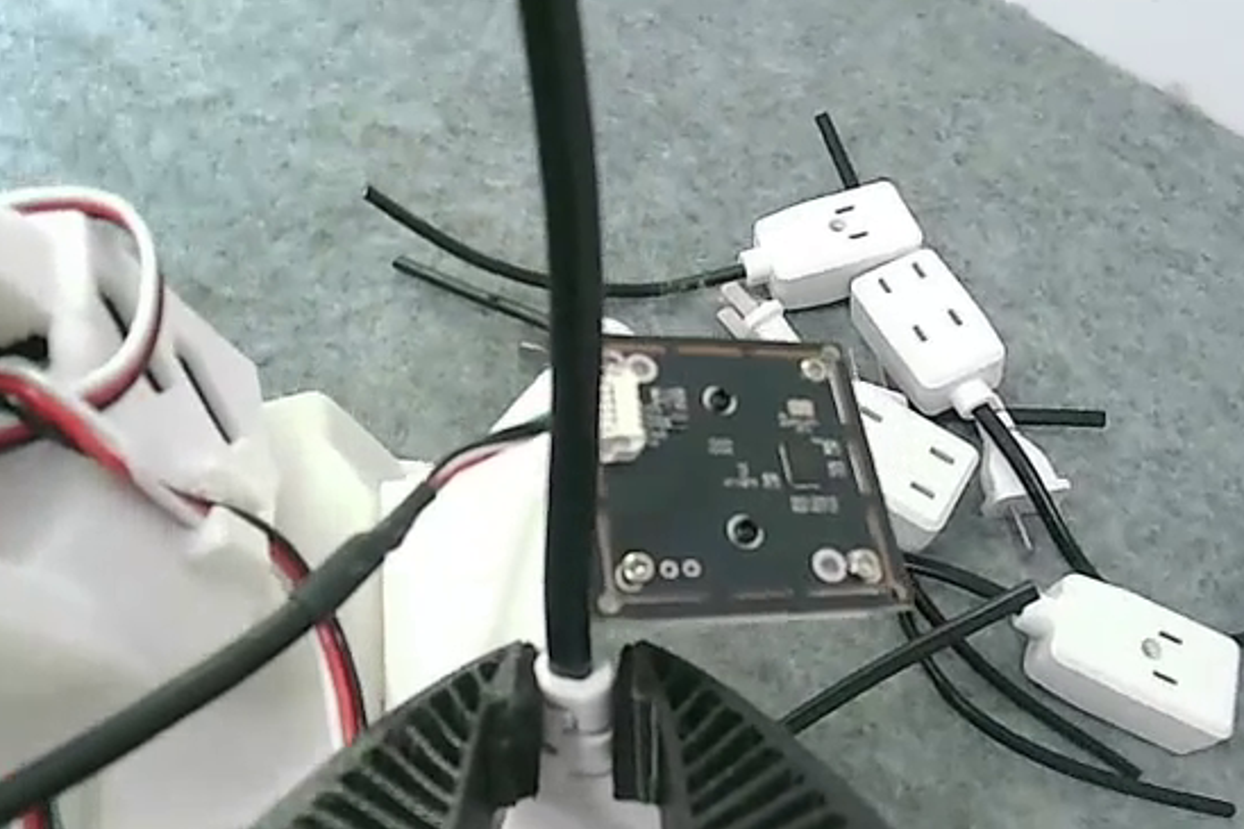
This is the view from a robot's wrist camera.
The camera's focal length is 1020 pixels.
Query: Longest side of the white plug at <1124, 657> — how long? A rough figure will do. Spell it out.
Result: six centimetres
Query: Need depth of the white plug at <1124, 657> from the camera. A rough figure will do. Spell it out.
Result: twenty-five centimetres
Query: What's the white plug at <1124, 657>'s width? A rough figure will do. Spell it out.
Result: three centimetres
